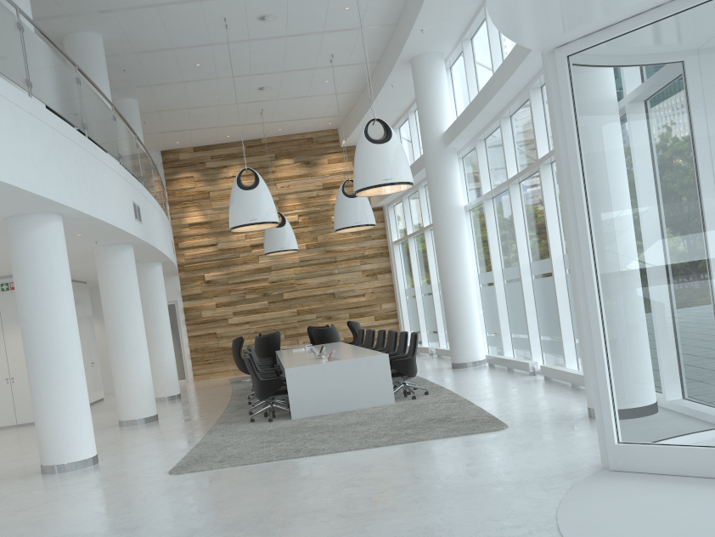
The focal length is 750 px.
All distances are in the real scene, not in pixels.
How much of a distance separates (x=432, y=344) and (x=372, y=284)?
3.10 metres

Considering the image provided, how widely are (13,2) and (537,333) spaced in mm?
8830

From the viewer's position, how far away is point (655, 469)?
527 centimetres

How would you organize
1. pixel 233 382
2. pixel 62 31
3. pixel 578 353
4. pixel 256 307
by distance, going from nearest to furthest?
pixel 578 353, pixel 62 31, pixel 233 382, pixel 256 307

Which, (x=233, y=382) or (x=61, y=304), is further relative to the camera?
(x=233, y=382)

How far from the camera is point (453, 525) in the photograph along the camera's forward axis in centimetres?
469

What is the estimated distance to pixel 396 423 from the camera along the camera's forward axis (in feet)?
29.4

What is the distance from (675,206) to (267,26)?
10.4 metres

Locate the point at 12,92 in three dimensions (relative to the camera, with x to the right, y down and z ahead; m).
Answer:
(-3.50, -1.78, 7.68)

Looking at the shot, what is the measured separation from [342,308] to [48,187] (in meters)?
14.2

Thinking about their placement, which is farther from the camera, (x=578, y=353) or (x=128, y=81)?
(x=128, y=81)

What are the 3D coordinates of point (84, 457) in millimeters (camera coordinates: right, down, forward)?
(-3290, 2272, 8825)

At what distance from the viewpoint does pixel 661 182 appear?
5.19 m

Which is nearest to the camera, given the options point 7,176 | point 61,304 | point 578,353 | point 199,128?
point 7,176

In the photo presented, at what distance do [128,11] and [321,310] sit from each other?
36.8 feet

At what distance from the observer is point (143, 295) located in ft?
53.9

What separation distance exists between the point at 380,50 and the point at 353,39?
3.40 ft

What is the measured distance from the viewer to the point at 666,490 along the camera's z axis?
15.9ft

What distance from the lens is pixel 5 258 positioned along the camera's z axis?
1258 centimetres

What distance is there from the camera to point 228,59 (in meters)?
15.3

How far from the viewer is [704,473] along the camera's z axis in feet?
16.5

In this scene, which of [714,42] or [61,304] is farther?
[61,304]

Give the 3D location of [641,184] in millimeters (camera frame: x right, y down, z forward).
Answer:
(1945, -567, 5294)
